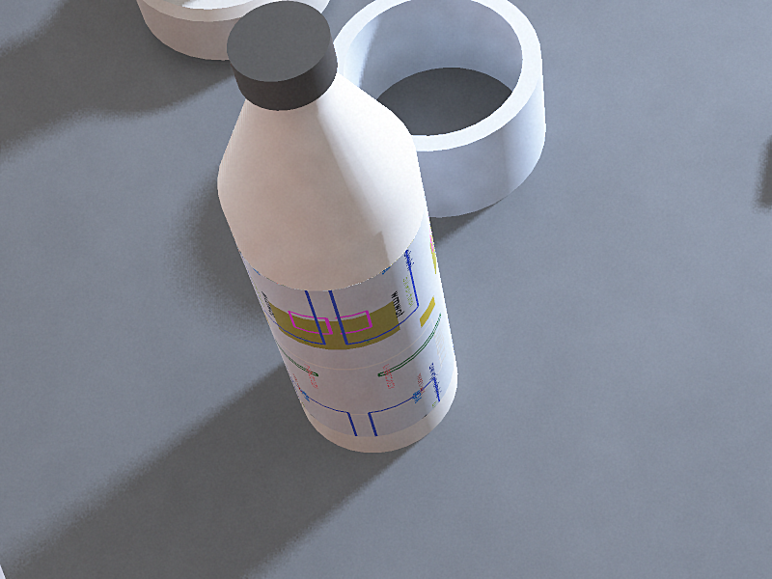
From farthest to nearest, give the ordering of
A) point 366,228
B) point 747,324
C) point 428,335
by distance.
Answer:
point 747,324
point 428,335
point 366,228

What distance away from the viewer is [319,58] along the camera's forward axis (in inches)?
15.75

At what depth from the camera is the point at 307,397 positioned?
0.54 metres

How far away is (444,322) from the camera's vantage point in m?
0.53

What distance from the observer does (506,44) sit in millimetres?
625

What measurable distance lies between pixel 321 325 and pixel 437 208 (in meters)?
0.15

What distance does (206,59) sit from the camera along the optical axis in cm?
67.9

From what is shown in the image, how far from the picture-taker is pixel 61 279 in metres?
0.63

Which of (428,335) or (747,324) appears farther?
(747,324)

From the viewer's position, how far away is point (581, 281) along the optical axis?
593mm

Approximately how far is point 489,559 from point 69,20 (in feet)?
1.15

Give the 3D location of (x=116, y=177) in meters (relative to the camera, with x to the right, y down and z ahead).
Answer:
(-0.124, -0.051, 0.654)

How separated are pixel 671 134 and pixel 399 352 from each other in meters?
0.19

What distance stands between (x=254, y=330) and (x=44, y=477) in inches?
4.10

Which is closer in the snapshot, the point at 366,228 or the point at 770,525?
the point at 366,228

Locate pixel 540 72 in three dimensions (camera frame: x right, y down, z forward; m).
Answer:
(0.065, -0.090, 0.596)

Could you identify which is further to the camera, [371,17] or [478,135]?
[371,17]

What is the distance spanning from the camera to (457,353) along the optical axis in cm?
58.3

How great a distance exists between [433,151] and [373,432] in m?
0.12

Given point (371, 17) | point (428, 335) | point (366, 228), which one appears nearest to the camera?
point (366, 228)

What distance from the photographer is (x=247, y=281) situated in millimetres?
615

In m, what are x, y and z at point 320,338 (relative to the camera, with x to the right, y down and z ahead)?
(-0.022, 0.017, 0.488)

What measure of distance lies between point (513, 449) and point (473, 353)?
0.151 ft
